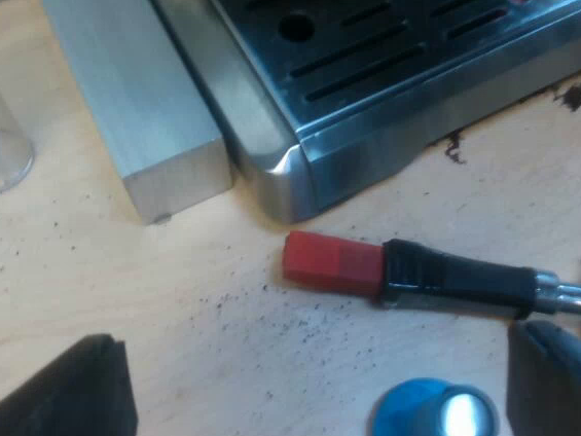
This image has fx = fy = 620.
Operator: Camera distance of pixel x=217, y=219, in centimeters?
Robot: 33.3 centimeters
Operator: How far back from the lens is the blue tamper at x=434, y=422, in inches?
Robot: 8.8 inches
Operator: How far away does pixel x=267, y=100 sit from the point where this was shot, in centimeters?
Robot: 29.9 centimeters
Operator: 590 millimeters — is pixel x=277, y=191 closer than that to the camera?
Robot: yes
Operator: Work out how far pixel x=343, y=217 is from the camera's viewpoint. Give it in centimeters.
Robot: 33.3 centimeters
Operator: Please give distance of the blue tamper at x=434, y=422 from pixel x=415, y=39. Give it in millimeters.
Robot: 184 millimeters
